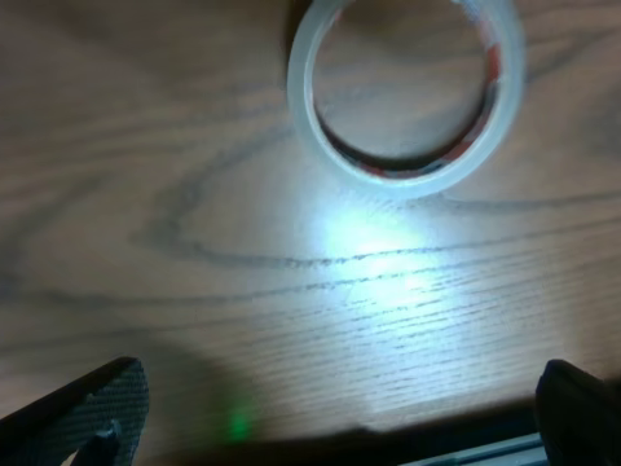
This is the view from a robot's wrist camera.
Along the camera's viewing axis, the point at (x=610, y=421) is 6.6 cm out.
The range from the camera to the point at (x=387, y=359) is 23.7 cm.
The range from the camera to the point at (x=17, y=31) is 16.4 cm.
